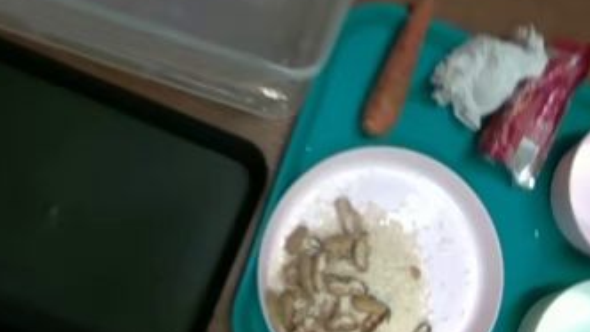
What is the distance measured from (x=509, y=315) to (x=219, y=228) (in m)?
0.238

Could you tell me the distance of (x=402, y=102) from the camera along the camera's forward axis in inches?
17.41

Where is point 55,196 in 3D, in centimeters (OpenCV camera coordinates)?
(-16.8, 2.2, 41.5)

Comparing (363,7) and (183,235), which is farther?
(363,7)

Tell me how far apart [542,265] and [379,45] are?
0.733 feet

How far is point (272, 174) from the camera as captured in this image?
438mm

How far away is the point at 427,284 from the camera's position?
43.8 cm

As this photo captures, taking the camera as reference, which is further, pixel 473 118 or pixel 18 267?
pixel 473 118

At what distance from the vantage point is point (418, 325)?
43.1cm

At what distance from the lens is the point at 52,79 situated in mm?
423

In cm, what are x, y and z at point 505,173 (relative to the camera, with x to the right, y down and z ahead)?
(17.3, 0.6, 46.7)

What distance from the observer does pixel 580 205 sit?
460 millimetres

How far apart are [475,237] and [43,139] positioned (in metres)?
0.328

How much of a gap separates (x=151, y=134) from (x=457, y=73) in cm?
23.4

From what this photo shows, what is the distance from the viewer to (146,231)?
420 mm

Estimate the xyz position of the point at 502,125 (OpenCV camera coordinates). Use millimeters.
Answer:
(160, -31, 439)

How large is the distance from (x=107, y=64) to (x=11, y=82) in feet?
0.221

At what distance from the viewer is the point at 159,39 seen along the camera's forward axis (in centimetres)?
35.8

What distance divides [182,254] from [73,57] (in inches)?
6.47

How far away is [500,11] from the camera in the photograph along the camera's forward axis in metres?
0.492

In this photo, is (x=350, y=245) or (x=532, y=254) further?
(x=532, y=254)
